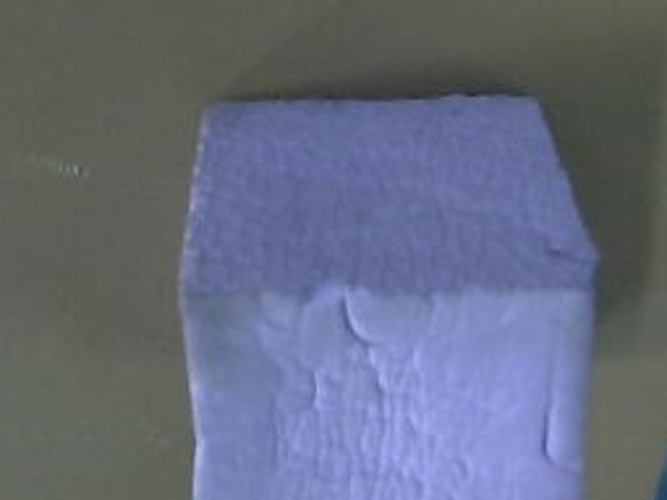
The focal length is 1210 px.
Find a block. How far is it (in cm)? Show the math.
Pixel: (388, 263)
Edges: (187, 356), (590, 352)
Span in pixels = √((590 − 187)² + (356 − 352)²) = 403 px
True span ≈ 5.4 cm
Depth = focal length × true span / span in pixels = 1210 × 5.4 / 403 = 16.2 cm
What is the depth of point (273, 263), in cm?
16.6
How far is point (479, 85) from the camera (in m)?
0.212
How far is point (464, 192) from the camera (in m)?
0.184
